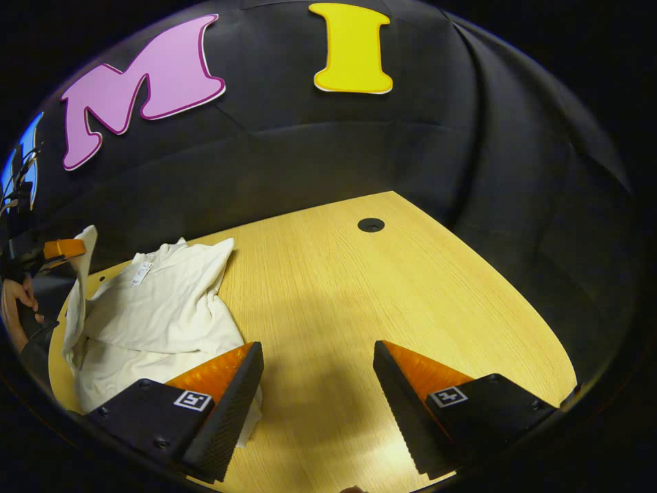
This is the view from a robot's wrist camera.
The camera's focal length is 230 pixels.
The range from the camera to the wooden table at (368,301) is 11 inches.
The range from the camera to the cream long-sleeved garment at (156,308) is 11 inches.
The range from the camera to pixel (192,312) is 10 inches.
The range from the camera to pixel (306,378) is 8 inches.
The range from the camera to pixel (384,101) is 14 inches.
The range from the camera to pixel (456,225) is 25 inches.
